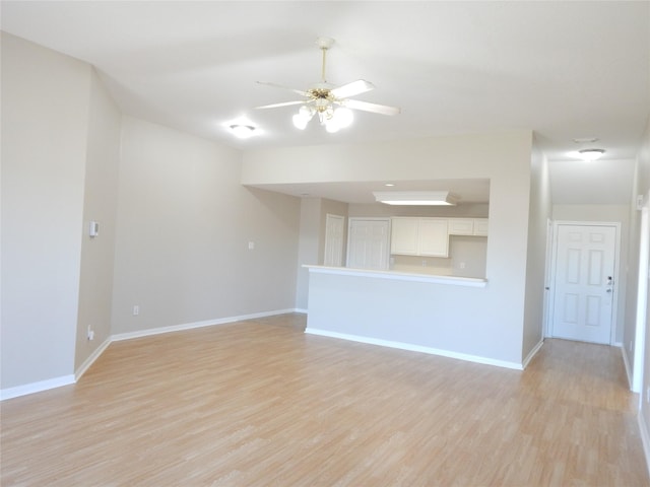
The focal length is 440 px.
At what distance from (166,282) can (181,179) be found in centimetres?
141

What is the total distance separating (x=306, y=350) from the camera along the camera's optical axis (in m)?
5.43

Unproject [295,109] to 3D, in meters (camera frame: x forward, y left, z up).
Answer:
(4.59, 0.31, 1.39)

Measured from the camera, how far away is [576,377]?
15.9 feet

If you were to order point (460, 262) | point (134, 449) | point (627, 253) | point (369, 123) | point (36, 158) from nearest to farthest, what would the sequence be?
1. point (134, 449)
2. point (36, 158)
3. point (369, 123)
4. point (627, 253)
5. point (460, 262)

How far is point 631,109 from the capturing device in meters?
4.04

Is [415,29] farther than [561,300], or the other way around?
[561,300]

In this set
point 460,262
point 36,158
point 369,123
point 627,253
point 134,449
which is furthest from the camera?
point 460,262

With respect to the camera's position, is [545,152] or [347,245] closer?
[545,152]

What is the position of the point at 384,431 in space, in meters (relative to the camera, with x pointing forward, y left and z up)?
(3.17, -0.42, -1.35)

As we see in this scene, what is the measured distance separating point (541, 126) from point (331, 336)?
3.72 metres

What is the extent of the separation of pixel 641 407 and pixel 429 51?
10.9 feet

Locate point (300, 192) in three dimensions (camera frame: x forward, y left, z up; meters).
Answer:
(7.66, 0.43, 0.89)

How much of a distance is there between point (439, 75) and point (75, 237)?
3.27 meters

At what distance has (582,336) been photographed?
701 cm

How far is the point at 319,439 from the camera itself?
9.79 feet

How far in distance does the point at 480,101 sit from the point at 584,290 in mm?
4464

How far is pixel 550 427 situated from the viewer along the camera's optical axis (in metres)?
3.39

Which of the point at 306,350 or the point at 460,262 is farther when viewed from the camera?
the point at 460,262

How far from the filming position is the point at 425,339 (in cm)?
558

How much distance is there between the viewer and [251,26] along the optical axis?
2916 millimetres

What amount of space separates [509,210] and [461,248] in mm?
2995

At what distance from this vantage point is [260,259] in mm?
7480
